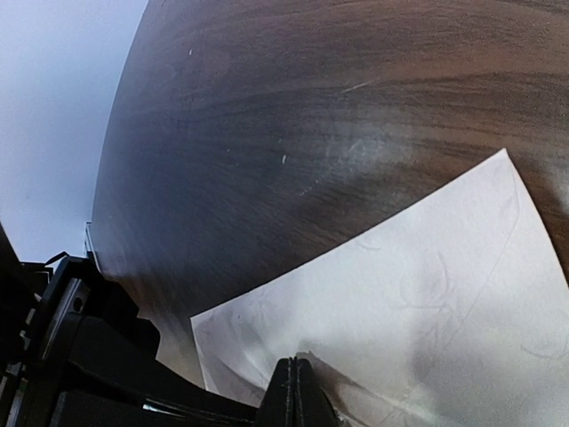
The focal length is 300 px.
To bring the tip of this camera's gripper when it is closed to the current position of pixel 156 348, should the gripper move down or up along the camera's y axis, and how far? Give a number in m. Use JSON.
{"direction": "down", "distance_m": 0.018}

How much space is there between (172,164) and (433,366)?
189 millimetres

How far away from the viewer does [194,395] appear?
3.19 inches

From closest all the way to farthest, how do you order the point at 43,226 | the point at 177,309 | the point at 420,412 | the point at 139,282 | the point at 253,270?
the point at 420,412, the point at 253,270, the point at 177,309, the point at 139,282, the point at 43,226

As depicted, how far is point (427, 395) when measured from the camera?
0.210 feet

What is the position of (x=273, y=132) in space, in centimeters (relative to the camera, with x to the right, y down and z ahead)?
(-0.6, -3.2, 11.9)

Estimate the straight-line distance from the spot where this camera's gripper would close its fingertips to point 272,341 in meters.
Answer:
0.018

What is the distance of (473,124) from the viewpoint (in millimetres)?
64

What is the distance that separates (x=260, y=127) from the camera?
126 mm

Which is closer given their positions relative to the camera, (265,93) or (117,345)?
(117,345)

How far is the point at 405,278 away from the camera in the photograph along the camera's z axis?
74mm

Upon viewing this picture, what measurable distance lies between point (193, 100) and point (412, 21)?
14.6 cm

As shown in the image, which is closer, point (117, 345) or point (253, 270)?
point (117, 345)

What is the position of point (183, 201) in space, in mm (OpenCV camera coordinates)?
(-63, -6, 174)

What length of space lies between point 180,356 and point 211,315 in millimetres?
58

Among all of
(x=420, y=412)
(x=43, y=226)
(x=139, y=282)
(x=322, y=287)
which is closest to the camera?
(x=420, y=412)

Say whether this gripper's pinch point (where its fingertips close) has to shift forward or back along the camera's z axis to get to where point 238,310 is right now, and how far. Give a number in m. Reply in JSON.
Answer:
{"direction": "forward", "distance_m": 0.032}

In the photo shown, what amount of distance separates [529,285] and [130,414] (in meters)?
0.113

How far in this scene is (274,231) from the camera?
0.113 meters

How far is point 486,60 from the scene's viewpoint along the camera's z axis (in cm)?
6.1

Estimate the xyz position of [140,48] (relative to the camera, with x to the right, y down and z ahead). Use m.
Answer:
(-0.221, -0.243, 0.366)

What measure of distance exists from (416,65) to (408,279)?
0.061m

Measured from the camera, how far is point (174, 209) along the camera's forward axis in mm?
183

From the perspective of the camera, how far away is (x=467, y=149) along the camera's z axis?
2.57 inches

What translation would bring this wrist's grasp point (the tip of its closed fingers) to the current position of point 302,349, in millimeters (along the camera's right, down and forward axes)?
(3, -7, 4)

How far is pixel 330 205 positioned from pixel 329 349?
0.046 m

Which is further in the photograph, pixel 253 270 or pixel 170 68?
pixel 170 68
